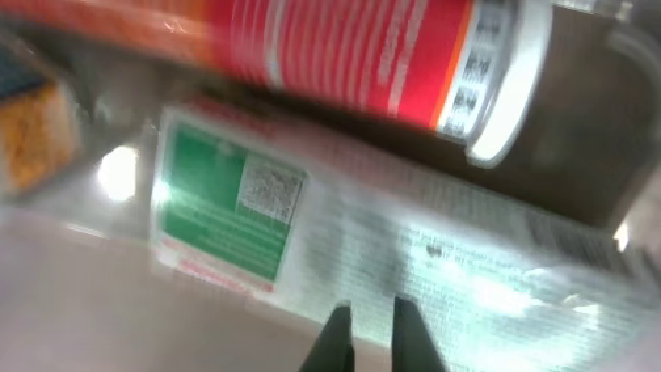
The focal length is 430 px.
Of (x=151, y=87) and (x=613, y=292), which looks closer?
(x=613, y=292)

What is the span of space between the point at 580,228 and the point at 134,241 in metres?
0.146

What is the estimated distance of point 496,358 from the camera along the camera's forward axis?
10.2 cm

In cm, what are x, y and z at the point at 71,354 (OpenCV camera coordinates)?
(-11.9, 7.8, 20.6)

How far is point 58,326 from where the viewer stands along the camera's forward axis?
198mm

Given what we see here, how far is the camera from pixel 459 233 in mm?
89

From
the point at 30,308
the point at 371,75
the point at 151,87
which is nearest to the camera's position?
the point at 371,75

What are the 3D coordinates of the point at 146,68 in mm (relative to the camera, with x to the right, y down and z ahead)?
(-54, -34, 126)

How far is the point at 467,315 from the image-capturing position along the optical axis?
0.097 metres

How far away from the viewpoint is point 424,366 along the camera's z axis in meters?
0.066

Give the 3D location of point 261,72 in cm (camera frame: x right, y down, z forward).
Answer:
(-1.4, -2.4, 9.0)

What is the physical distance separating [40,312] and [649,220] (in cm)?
23.6

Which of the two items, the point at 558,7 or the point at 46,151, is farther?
the point at 46,151

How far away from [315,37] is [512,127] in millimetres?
42

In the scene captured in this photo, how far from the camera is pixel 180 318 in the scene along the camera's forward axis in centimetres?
17.6

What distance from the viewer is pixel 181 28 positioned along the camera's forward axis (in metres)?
0.089

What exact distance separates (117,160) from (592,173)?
0.145 m

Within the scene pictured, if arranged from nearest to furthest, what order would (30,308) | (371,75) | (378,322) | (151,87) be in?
(371,75), (378,322), (151,87), (30,308)

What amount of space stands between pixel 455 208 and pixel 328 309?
0.042 m

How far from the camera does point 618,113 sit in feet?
0.334

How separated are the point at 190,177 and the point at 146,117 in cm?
4.3

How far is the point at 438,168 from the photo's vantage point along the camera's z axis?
0.117 m

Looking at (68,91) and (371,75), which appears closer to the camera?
(371,75)
